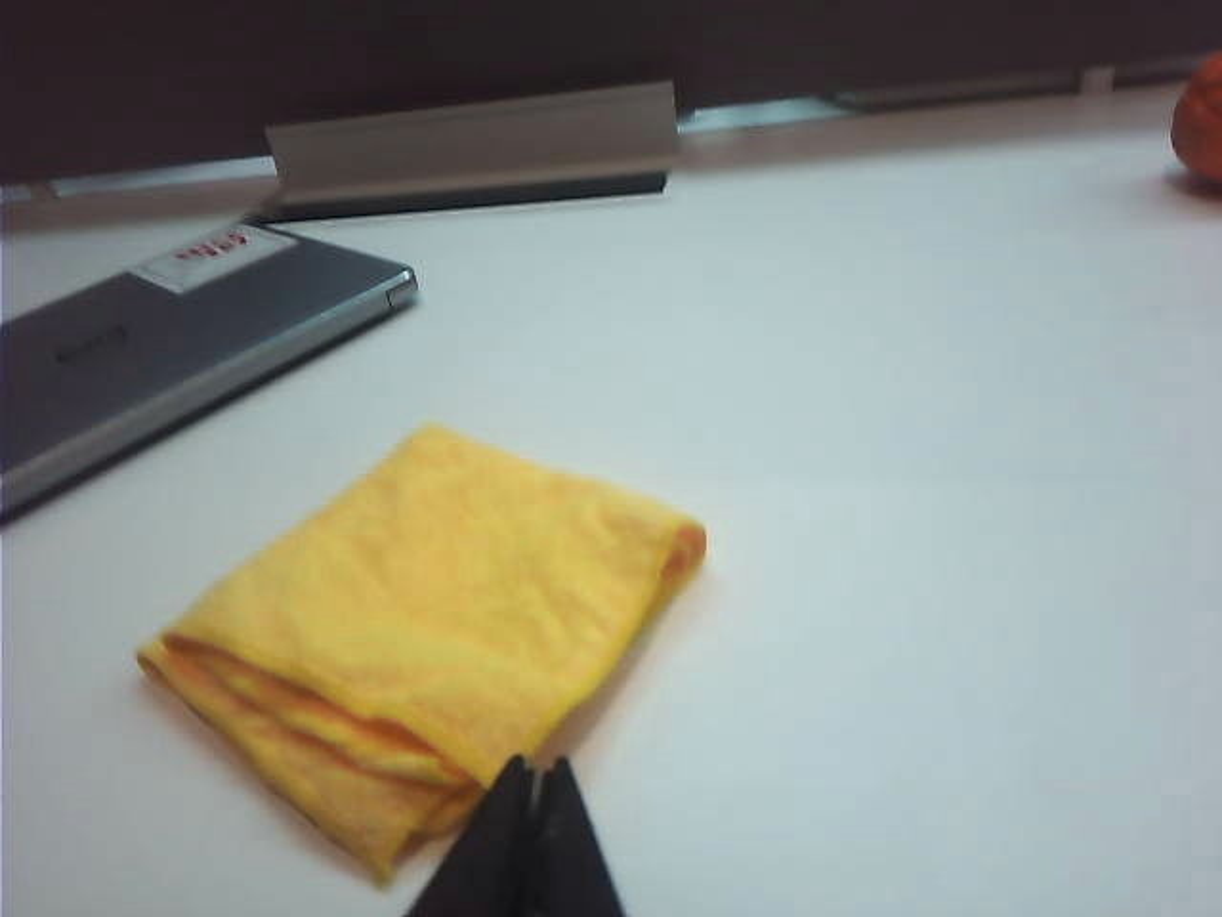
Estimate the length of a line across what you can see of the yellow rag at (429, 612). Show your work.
Physical span ≈ 14.7 cm
Opposite edges: (260, 773), (573, 476)
Span in pixels = sqrt((573 - 260)^2 + (773 - 476)^2) = 431 px
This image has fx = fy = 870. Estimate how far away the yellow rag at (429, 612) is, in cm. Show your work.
Depth = focal length * physical span / span in pixels = 870 * 14.7 / 431 = 29.7 cm
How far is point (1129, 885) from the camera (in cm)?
20.8
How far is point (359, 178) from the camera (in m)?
0.77
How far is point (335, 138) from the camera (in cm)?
75.7
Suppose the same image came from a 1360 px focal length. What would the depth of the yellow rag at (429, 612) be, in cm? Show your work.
Depth = focal length * physical span / span in pixels = 1360 * 14.7 / 431 = 46.4 cm
